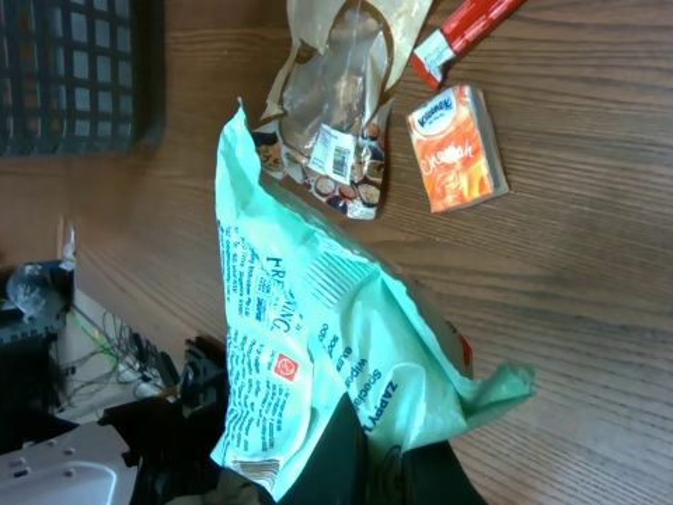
[request] Which one's further back, the mint-green packet or the orange box?
[reply] The orange box
[request] Width of the orange box please. [cm] Round it.
[reply] 6 centimetres
[request] What's the real length of the orange box, longest dimension in cm? Round it.
[reply] 8 centimetres
